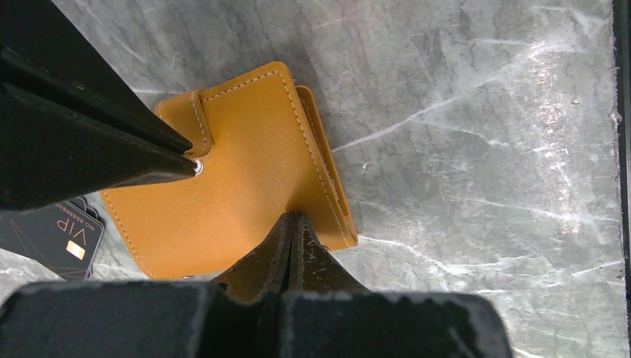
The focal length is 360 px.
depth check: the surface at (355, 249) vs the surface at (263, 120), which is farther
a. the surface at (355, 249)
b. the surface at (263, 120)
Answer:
a
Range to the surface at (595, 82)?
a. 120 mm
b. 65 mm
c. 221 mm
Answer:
a
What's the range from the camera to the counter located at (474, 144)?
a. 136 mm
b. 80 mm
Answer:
a
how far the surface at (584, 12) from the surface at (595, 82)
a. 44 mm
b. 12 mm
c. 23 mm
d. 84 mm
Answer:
c
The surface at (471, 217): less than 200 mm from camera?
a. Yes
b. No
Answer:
a
